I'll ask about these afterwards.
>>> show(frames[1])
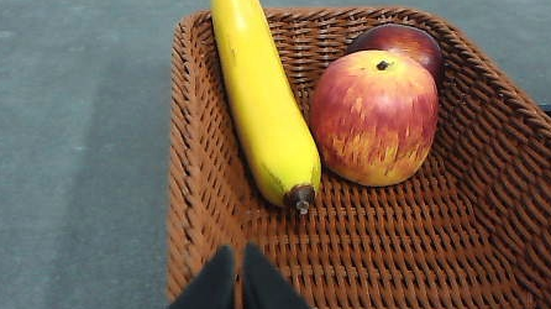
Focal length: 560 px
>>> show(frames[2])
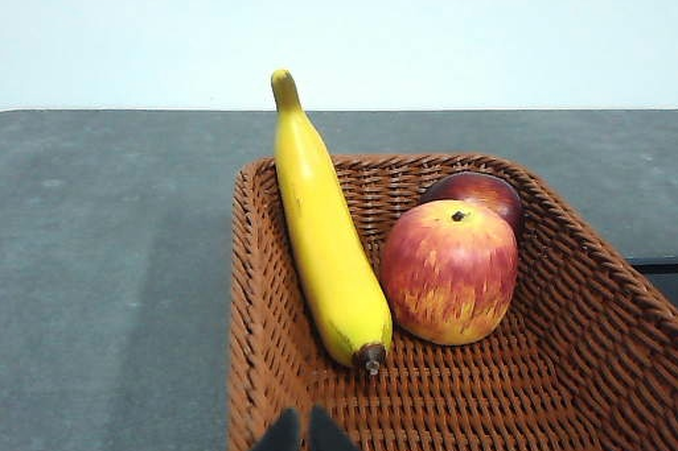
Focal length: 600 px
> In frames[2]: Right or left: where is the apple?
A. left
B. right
B
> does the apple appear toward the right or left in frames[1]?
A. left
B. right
B
